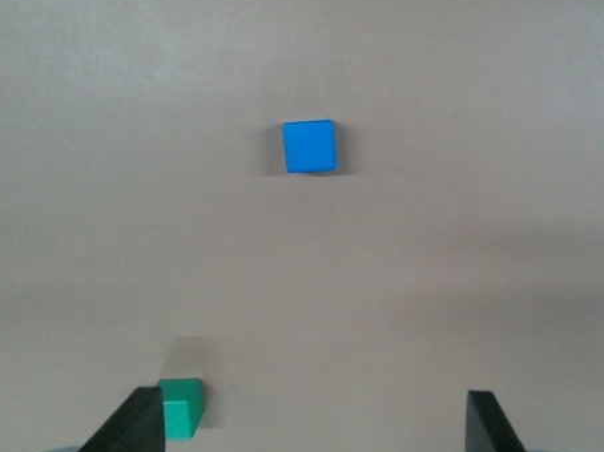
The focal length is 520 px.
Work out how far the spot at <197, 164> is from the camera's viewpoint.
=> 57.7 cm
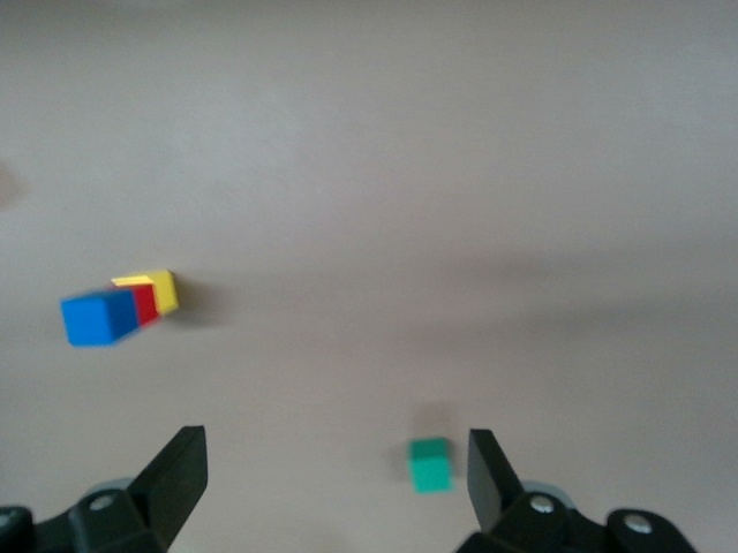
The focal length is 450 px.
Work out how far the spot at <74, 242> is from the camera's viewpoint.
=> 59.7 cm
